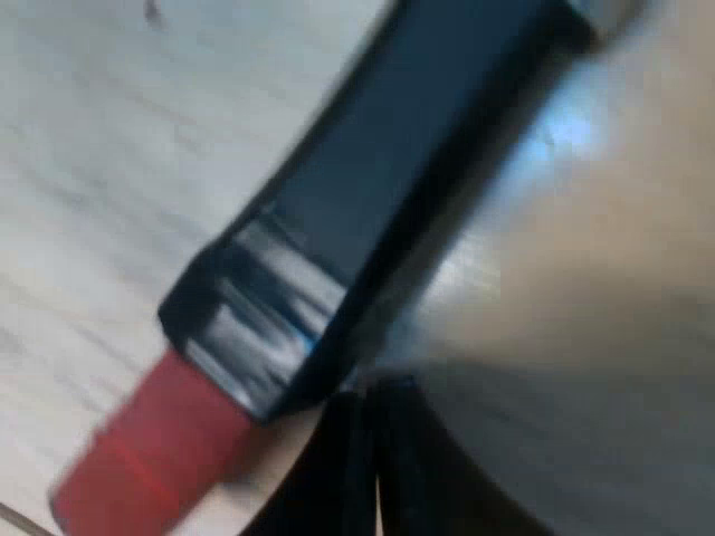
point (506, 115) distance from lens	9.7 cm.
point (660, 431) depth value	10.3 cm.
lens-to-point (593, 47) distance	9.5 cm.
